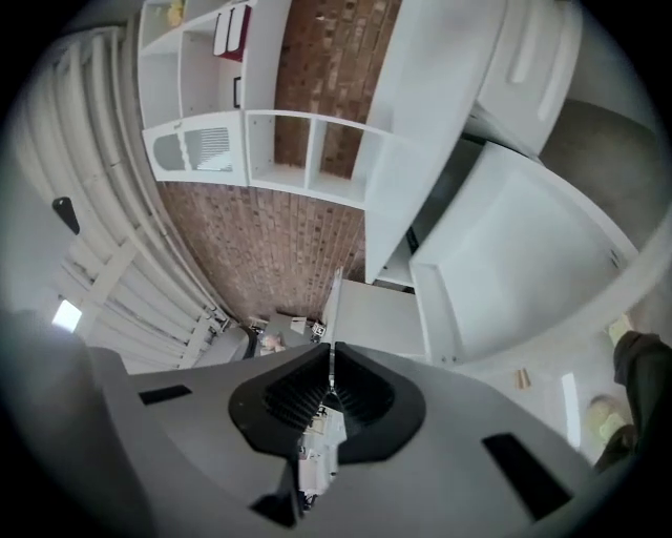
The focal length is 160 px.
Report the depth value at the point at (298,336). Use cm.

203 cm

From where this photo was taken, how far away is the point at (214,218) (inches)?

44 in

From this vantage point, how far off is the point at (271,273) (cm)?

162 cm

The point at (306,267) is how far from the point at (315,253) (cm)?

22 cm

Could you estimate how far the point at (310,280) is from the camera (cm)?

161 cm

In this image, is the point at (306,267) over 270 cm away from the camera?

No

